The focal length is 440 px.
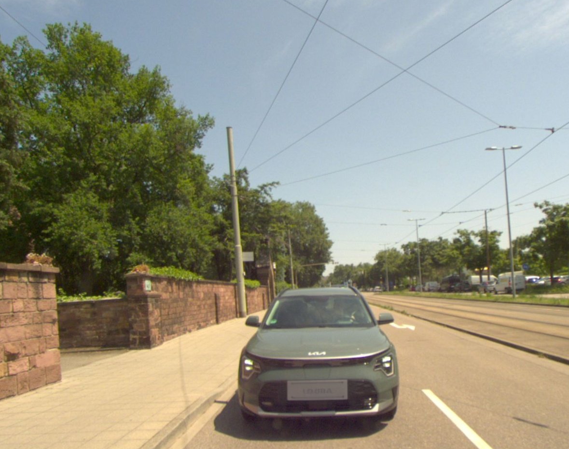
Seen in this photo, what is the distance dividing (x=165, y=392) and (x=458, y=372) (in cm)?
530

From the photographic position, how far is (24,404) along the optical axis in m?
6.62

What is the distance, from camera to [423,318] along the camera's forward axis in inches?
782

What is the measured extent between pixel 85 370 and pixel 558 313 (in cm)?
1790

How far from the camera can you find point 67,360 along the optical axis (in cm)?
1170

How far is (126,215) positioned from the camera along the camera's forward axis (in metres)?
29.5

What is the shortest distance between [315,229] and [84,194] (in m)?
53.7

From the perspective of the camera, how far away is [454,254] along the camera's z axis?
205 ft

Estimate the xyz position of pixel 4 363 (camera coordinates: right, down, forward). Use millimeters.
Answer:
(-3935, 2013, 6431)

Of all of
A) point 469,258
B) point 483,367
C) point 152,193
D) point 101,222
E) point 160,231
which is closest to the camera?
point 483,367

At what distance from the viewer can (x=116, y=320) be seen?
495 inches

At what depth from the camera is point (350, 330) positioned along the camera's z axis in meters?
6.40

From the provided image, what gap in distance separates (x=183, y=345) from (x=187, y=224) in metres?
20.3

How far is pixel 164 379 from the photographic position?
27.2 ft

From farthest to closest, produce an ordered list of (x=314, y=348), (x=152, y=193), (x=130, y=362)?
(x=152, y=193) > (x=130, y=362) > (x=314, y=348)

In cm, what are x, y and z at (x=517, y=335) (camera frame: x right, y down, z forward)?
(678, 319, 1179)

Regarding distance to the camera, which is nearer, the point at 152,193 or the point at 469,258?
the point at 152,193

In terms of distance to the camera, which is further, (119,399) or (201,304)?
(201,304)

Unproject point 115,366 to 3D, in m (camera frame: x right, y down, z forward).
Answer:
(-3.90, 3.35, 10.32)

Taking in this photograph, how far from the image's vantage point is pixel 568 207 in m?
40.3

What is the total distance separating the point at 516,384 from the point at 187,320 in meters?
11.7

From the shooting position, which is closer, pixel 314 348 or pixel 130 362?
pixel 314 348

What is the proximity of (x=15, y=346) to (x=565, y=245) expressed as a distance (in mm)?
45239
